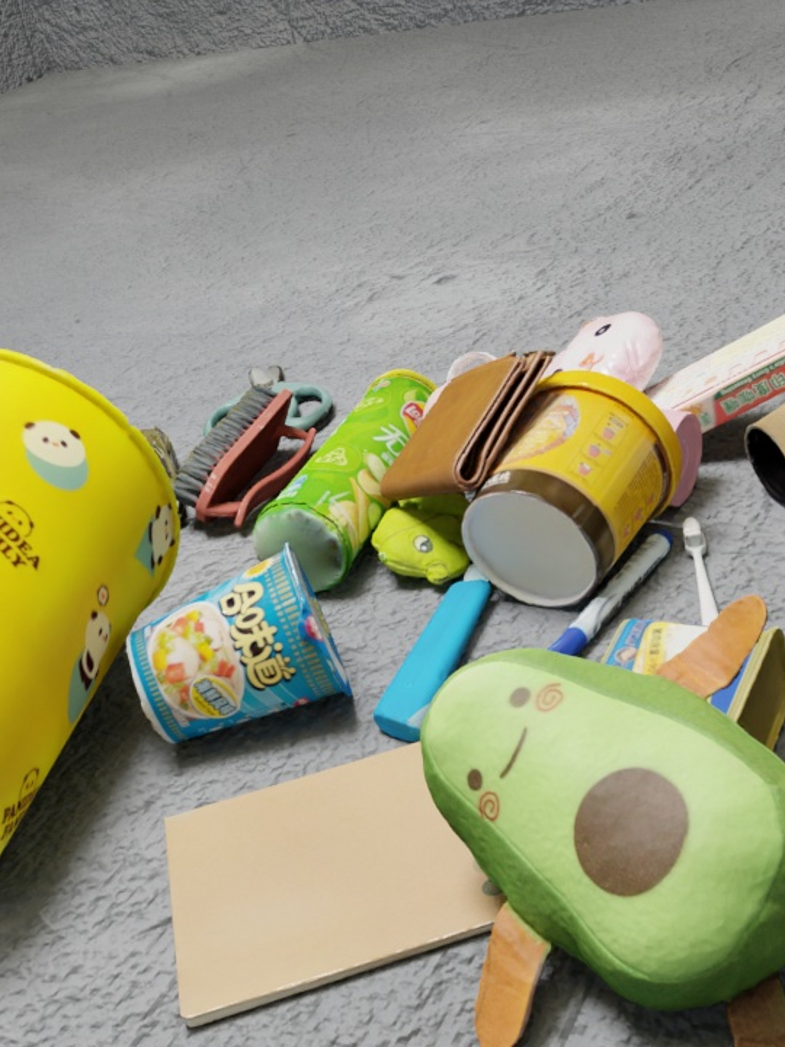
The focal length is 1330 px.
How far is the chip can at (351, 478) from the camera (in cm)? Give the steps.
Opposite edges: (428, 377), (306, 575)
True size parallel to the image plane: about 16.9 cm
Size in pixels = sqrt((428 - 306)^2 + (575 - 377)^2) = 233 px
Depth = focal length * true size / size in pixels = 1330 * 16.9 / 233 = 96.5 cm
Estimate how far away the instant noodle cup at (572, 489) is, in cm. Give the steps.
Opposite edges: (636, 388), (517, 600)
True size parallel to the image plane: about 15.4 cm
Size in pixels = sqrt((636 - 517)^2 + (600 - 388)^2) = 243 px
Depth = focal length * true size / size in pixels = 1330 * 15.4 / 243 = 84.3 cm
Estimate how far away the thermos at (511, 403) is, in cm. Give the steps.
Opposite edges: (424, 415), (702, 434)
True size parallel to the image plane: about 19.8 cm
Size in pixels = sqrt((702 - 424)^2 + (434 - 415)^2) = 279 px
Depth = focal length * true size / size in pixels = 1330 * 19.8 / 279 = 94.4 cm
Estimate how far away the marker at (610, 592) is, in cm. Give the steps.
Opposite edges: (668, 533), (562, 653)
True size parallel to the image plane: about 9.9 cm
Size in pixels = sqrt((668 - 562)^2 + (653 - 533)^2) = 160 px
Depth = focal length * true size / size in pixels = 1330 * 9.9 / 160 = 82.3 cm
